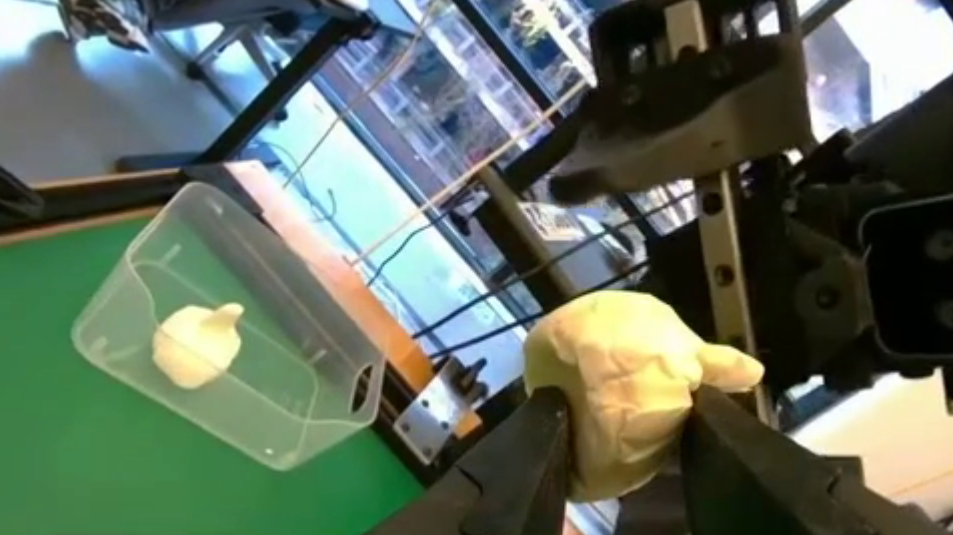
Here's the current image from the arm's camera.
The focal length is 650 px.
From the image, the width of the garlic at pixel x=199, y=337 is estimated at 6 centimeters.
